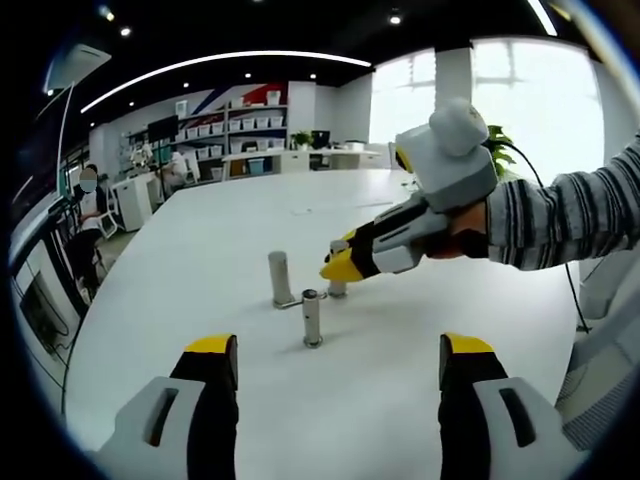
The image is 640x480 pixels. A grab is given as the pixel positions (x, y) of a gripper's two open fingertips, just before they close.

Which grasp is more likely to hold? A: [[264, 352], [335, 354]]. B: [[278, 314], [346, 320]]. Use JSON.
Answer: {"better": "B", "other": "misses"}

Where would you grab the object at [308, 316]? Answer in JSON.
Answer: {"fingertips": [[291, 318], [332, 320]]}

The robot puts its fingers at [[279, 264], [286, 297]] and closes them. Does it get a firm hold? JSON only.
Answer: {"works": true}

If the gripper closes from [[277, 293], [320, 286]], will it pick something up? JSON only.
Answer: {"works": false, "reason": "slips"}

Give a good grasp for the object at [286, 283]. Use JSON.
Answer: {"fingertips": [[260, 272], [303, 285]]}

